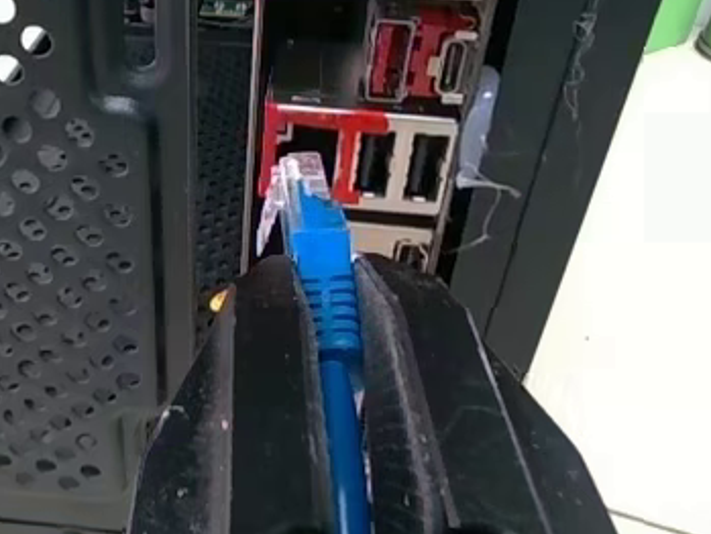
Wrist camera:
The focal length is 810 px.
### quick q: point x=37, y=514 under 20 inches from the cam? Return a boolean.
True

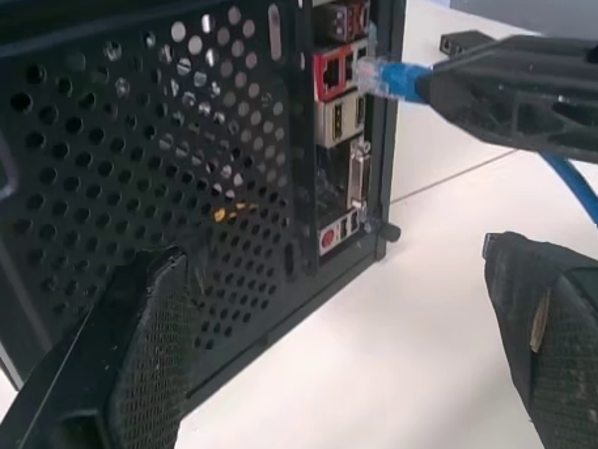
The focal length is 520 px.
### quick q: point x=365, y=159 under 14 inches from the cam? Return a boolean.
True

